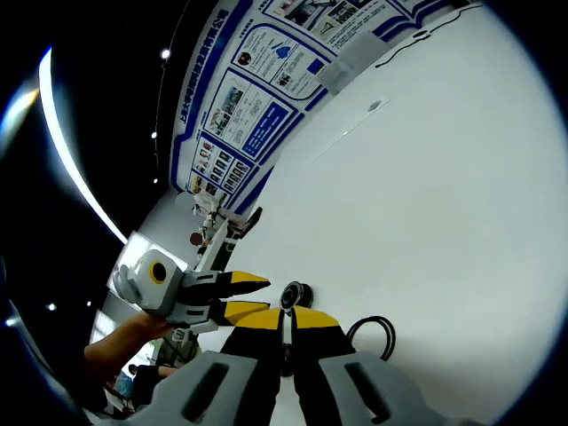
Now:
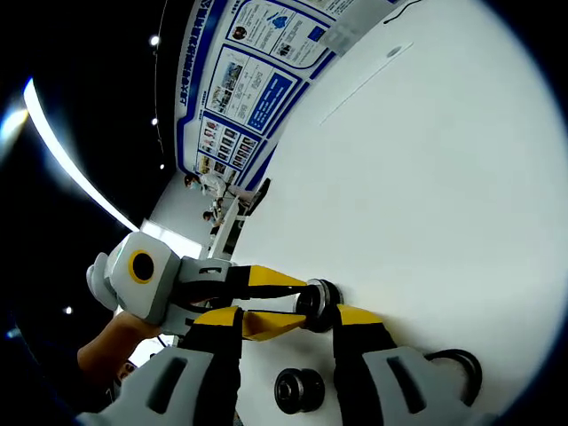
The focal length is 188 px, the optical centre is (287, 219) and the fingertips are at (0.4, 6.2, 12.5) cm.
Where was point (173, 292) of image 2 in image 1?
[178, 292]
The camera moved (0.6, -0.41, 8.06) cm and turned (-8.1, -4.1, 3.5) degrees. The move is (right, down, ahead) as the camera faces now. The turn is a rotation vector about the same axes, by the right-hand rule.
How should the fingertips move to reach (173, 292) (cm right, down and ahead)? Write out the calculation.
In image 1: (178, 292)
Lens distortion: too large to triangulate
Estimated depth: about 13.6 cm
Right of the camera: about -10.2 cm
Down from the camera: about 6.5 cm
From the fingertips = (right, down, depth) - fingertips = (-10.2, 6.5, 13.6) - (0.4, 6.2, 12.5) = (-10.6, 0.3, 1.1) cm
Between the fingers? no
